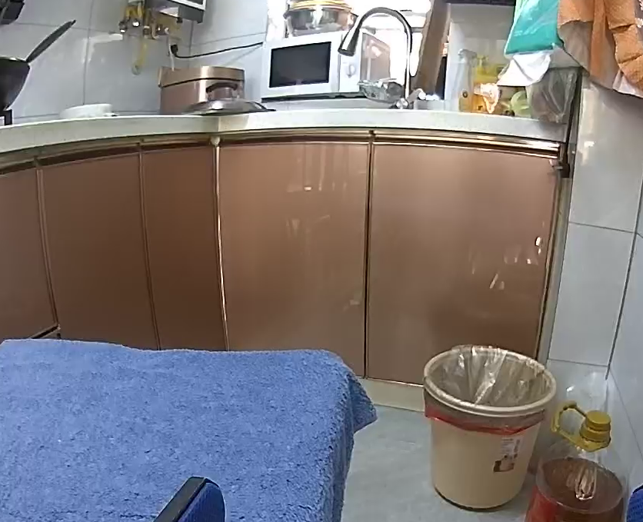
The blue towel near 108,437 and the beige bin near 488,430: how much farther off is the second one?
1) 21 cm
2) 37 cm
2)
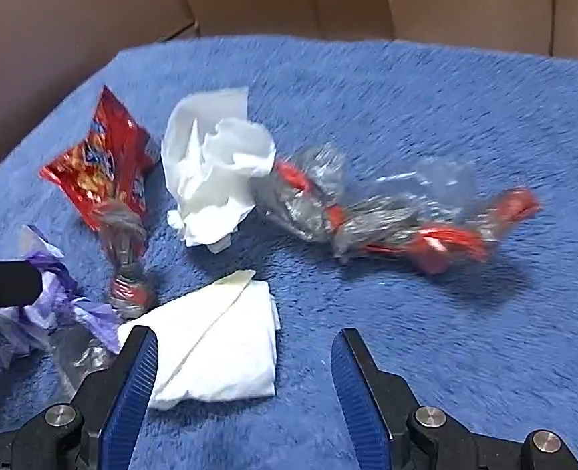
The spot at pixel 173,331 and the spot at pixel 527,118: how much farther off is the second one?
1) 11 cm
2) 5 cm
2)
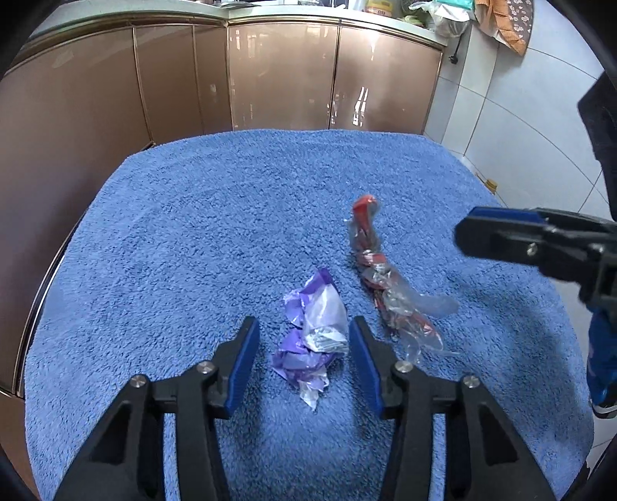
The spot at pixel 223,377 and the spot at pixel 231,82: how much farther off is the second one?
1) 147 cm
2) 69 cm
2)
